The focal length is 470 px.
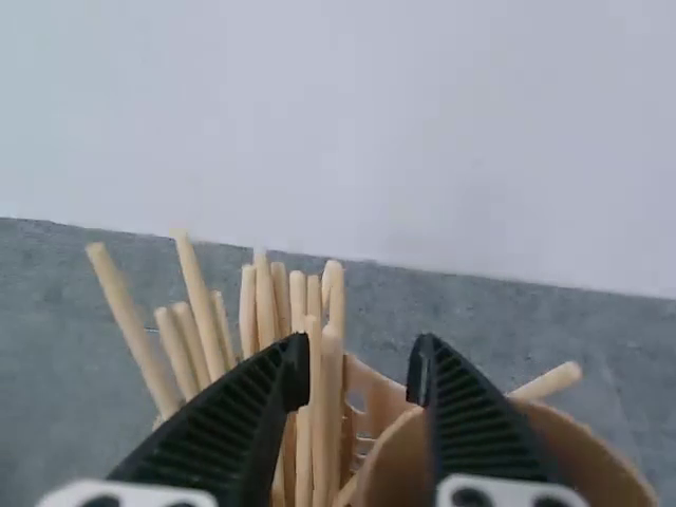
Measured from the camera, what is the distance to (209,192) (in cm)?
43.4

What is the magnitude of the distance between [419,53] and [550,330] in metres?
0.256

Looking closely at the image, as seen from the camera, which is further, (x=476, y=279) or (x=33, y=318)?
(x=476, y=279)

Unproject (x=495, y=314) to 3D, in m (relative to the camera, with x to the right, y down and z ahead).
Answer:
(0.130, 0.054, 0.424)

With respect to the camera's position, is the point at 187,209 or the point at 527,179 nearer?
the point at 527,179

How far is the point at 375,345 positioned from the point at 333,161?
15.7cm

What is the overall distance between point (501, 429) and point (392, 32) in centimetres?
30.0

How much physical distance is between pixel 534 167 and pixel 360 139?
142mm

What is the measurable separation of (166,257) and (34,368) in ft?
0.458

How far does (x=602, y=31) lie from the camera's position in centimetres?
31.7

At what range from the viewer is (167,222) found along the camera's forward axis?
461mm

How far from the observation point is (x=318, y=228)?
44.6 cm

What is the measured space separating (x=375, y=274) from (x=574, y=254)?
18.3cm

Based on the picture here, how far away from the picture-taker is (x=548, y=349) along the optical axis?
0.400 meters

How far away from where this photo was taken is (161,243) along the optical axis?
0.460 meters

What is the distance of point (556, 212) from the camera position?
41.3 centimetres

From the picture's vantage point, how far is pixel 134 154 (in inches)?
16.45

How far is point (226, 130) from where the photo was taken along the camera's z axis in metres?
0.392

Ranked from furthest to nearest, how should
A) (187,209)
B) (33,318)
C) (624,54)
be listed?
(187,209) > (33,318) > (624,54)

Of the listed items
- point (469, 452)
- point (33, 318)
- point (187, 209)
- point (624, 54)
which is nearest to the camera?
point (469, 452)

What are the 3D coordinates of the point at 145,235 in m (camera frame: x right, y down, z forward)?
(-0.200, -0.019, 0.468)

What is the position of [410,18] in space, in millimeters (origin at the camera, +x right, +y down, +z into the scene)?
(41, -157, 319)
